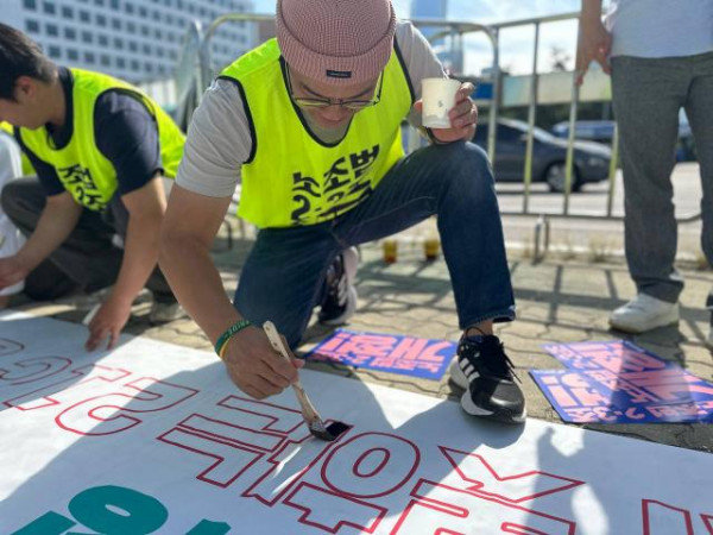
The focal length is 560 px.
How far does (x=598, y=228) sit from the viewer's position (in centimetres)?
470

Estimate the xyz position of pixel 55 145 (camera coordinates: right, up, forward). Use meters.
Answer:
(-1.03, 0.41, 1.91)

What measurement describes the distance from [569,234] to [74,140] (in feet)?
11.7

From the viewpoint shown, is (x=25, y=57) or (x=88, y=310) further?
(x=88, y=310)

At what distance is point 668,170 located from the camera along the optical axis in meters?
1.95

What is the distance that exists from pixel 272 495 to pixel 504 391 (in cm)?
60

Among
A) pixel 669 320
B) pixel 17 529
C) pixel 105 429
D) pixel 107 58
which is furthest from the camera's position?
pixel 107 58

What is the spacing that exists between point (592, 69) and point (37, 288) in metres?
3.22

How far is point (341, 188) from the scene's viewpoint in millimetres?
1639

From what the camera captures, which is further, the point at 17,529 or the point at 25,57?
the point at 25,57

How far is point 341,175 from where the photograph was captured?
1.59 metres

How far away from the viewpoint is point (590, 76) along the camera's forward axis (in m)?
3.35

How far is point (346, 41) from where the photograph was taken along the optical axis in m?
1.12

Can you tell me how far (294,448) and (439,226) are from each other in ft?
2.36

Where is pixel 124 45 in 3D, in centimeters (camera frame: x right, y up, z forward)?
(-2916, 2782, 7050)

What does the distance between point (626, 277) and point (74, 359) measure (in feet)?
8.16

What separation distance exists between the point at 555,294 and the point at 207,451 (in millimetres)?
1823

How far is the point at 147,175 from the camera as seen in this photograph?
1.78 m

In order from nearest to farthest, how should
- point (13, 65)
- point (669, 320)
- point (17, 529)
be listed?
point (17, 529)
point (13, 65)
point (669, 320)

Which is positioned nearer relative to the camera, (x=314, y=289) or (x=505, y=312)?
(x=505, y=312)

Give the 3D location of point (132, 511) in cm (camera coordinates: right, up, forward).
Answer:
(-42, -46, 105)

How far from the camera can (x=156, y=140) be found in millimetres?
1890

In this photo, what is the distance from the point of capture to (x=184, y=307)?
1.26 m
